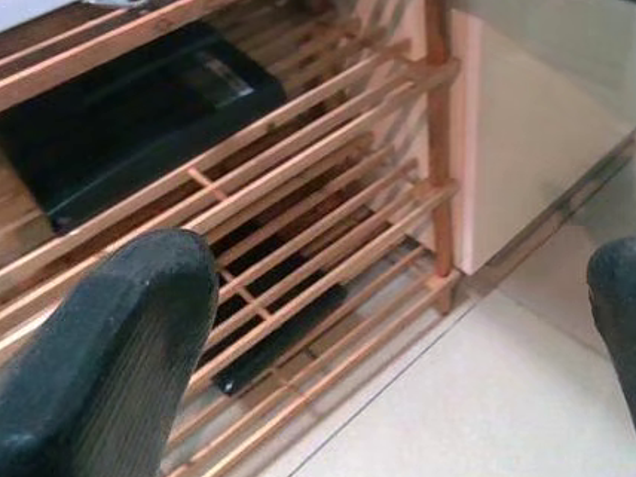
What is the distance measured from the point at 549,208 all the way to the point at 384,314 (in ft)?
1.01

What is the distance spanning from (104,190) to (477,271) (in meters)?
0.61

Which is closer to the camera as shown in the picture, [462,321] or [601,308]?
[601,308]

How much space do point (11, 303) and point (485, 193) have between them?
547 mm

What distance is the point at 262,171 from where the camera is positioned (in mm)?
558

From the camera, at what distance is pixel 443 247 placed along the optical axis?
0.83 meters

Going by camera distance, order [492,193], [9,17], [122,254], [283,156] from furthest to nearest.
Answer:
[492,193] → [283,156] → [9,17] → [122,254]

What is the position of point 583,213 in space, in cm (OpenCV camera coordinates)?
(44.0, -4.1, 97.4)

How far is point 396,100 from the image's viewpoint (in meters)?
0.61

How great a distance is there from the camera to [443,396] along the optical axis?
846 millimetres

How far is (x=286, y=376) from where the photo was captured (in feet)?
2.75

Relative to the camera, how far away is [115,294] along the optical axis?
74mm

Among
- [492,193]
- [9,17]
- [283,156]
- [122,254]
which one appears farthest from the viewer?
[492,193]

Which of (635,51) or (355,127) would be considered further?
(635,51)

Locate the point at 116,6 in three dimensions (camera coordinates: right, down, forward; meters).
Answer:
(-0.137, -0.158, 0.412)

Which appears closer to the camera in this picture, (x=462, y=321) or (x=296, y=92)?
(x=296, y=92)

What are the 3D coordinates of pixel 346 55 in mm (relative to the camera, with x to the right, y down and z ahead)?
(33, -208, 676)

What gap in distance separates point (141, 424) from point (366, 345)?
2.637 ft

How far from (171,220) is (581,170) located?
26.16 inches

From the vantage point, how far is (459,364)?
86.6 centimetres

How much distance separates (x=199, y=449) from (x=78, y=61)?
59.5cm

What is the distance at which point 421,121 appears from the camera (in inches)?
27.83

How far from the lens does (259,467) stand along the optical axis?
83.2 centimetres
